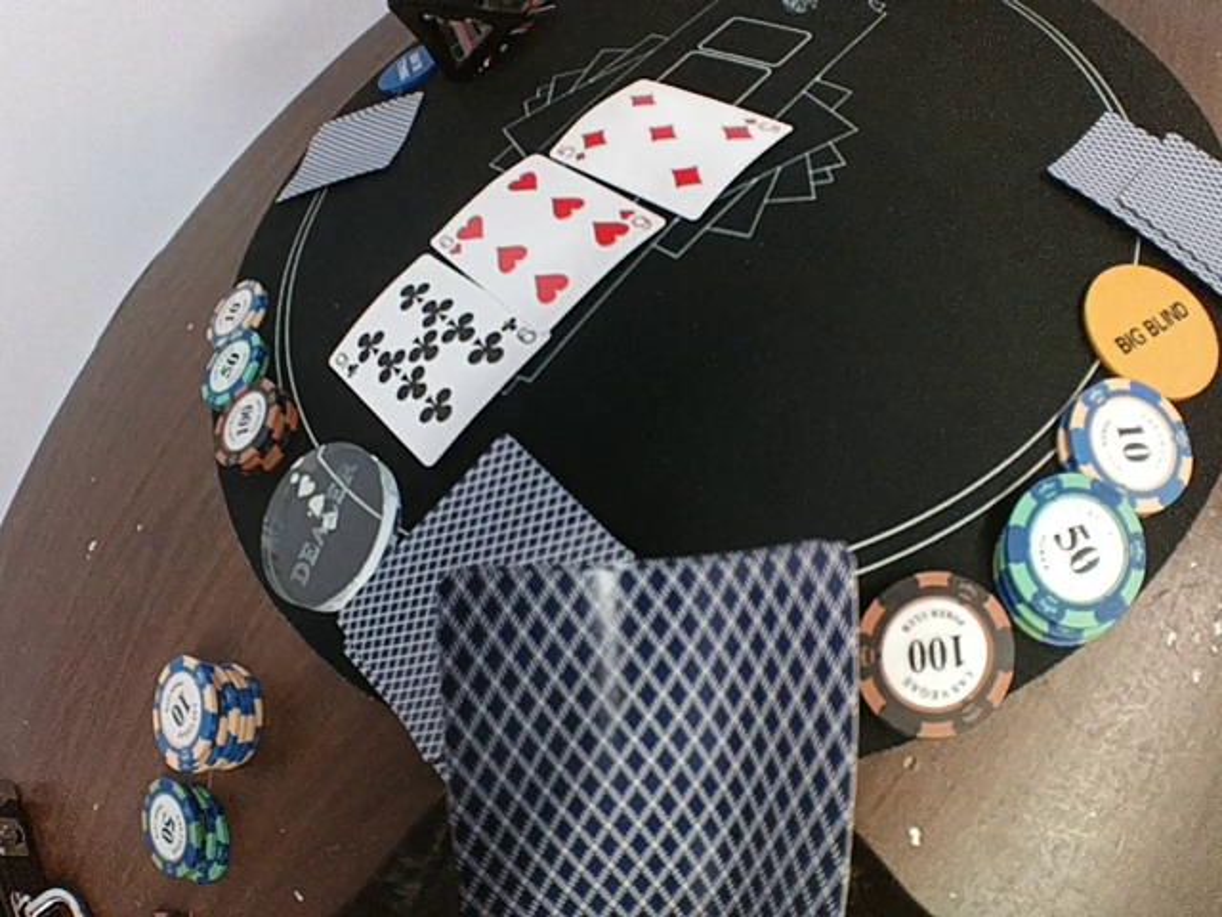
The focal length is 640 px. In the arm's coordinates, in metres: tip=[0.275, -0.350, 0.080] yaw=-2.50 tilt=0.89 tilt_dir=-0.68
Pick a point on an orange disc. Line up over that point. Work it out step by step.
Orange disc: at (1152, 333)
Spot straight below the gripper: (634, 810)
Offset right in the image ≈ 0.148 m
Offset up in the image ≈ 0.111 m
Image right, in the arm's axes = (cos(yaw), sin(yaw)) = (cos(-2.50), sin(-2.50)) = (-0.801, -0.598)
Image up, in the arm's axes = (-sin(yaw), cos(yaw)) = (0.598, -0.801)
Move = offset right × image right + offset up × image up = 0.148 × (-0.801, -0.598) + 0.111 × (0.598, -0.801) = (-0.052, -0.177) m
Target = tip + move = (0.275, -0.350) + (-0.052, -0.177) = (0.223, -0.527) m
Distance to move = √((-0.052)² + (-0.177)²) = 0.184 m
Already lined up (within 0.02 m)? 0.184 ≥ 0.02, so no
